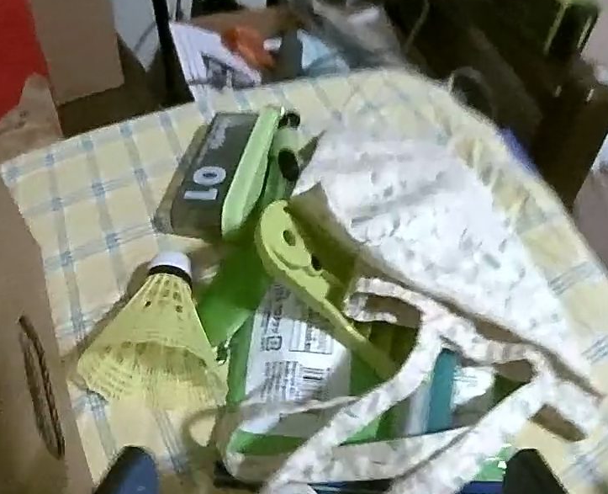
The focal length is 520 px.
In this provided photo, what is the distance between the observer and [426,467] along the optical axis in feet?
0.632

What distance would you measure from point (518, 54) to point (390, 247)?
408 millimetres

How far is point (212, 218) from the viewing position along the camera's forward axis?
0.292m

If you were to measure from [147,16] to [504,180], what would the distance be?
3.034ft

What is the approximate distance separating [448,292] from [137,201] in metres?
0.203

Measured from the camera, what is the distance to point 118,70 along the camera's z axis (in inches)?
26.77

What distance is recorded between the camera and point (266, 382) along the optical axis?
23.5 centimetres

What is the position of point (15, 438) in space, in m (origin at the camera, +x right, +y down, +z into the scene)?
(-0.100, 0.062, 0.149)

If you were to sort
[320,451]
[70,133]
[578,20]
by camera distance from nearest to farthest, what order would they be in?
[320,451], [578,20], [70,133]

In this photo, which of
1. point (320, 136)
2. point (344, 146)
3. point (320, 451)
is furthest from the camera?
point (320, 136)

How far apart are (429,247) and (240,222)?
0.107m

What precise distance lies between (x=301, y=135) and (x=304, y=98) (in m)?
0.045

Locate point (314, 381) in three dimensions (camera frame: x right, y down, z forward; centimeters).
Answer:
(0.5, 6.2, 23.6)

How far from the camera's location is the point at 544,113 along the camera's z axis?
19.75 inches

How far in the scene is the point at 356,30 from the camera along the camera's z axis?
2.446ft

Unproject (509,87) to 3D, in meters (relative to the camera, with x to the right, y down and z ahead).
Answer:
(0.227, -0.185, 0.536)

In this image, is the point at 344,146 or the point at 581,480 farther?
the point at 344,146

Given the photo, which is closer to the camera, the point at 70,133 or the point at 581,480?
the point at 581,480

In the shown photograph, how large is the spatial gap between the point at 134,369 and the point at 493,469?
0.185 metres

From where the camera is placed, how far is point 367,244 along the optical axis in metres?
0.244

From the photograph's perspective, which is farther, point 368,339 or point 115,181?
point 115,181

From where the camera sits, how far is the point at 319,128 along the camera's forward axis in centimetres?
37.5

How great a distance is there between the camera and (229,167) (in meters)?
0.313
